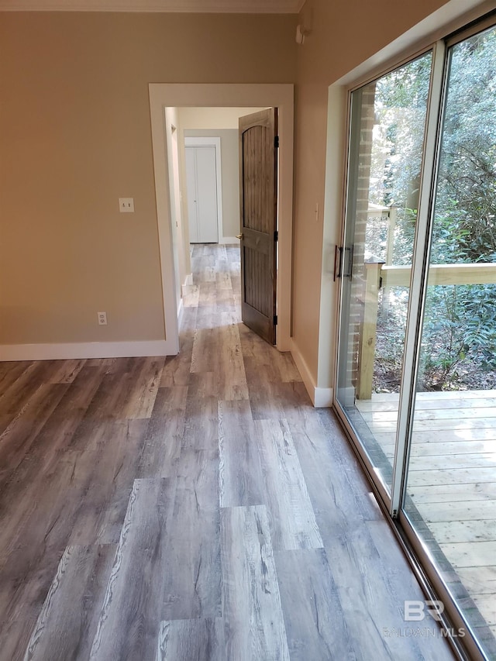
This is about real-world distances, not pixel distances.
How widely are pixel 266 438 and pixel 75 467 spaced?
107cm

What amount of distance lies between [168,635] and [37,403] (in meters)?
2.08

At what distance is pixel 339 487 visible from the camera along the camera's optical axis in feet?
7.62

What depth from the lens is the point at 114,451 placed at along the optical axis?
2666 mm

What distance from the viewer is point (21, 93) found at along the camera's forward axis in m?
3.38

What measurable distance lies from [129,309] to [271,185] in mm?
1554

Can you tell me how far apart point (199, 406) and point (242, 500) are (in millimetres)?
1011

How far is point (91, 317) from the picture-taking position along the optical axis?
12.9 ft

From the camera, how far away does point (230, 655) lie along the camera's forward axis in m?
1.53

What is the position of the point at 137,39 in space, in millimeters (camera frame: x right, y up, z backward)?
(-788, 2079, -3355)

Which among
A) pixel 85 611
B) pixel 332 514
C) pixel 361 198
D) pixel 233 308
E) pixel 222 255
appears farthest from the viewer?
pixel 222 255

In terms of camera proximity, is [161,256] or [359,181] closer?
[359,181]

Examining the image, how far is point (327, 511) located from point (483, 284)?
4.20 ft

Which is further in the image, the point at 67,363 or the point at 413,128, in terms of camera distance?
the point at 67,363

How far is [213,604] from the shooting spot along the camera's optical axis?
1.72m

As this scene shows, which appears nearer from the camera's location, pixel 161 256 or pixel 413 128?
pixel 413 128

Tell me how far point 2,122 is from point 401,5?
298 cm

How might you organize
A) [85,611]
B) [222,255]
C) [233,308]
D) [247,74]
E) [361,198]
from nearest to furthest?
1. [85,611]
2. [361,198]
3. [247,74]
4. [233,308]
5. [222,255]

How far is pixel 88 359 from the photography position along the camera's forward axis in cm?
399

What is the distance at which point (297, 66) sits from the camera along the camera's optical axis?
345 centimetres

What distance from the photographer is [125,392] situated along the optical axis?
339 cm

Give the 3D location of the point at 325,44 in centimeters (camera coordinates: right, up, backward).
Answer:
(43, 159, -261)

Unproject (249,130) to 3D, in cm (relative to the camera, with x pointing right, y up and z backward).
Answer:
(2, 180, -423)
